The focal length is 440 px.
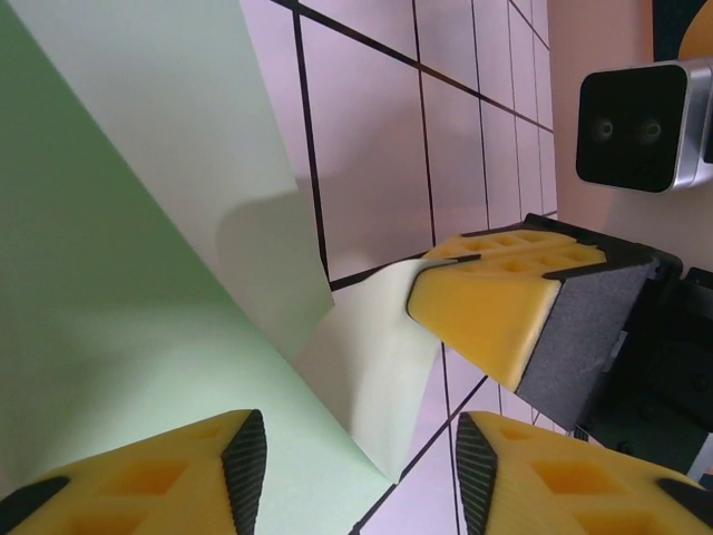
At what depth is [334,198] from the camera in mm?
170

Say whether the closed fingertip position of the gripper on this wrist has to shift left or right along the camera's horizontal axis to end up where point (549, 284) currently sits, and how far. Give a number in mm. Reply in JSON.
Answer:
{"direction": "right", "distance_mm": 51}

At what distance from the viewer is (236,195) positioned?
0.426 feet

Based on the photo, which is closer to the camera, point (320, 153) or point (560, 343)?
point (560, 343)

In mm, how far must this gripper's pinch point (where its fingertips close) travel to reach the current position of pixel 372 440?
86

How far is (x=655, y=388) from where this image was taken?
0.459ft

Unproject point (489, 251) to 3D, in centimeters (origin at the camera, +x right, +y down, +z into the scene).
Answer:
(4.5, -0.6, 14.6)

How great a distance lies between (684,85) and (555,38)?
56.2 centimetres

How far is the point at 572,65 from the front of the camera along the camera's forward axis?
1.944ft

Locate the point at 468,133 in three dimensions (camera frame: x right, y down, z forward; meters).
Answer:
(0.077, -0.092, 0.296)

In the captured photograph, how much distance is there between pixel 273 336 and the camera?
0.466 feet

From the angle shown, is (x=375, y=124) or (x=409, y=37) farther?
(x=409, y=37)

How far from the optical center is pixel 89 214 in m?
0.096

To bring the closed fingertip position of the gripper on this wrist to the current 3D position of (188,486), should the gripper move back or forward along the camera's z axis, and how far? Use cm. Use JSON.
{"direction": "back", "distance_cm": 3.1}

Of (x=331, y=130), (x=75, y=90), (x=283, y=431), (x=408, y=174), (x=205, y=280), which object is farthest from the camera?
(x=408, y=174)

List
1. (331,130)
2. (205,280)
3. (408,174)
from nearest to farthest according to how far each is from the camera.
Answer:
(205,280) < (331,130) < (408,174)

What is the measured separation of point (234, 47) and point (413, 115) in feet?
0.393

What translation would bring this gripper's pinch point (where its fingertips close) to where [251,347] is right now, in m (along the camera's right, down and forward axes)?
(-0.033, -0.011, 0.040)

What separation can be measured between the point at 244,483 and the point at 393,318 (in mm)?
79

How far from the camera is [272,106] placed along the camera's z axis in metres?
0.143

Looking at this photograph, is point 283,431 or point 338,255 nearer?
point 283,431

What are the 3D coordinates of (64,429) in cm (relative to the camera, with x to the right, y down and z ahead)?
(-6.0, 3.3, 9.1)

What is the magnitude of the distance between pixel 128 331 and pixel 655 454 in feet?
0.511

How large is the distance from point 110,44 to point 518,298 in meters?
0.119

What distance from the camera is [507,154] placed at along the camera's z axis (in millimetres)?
375

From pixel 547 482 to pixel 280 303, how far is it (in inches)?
3.74

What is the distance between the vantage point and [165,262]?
4.36 inches
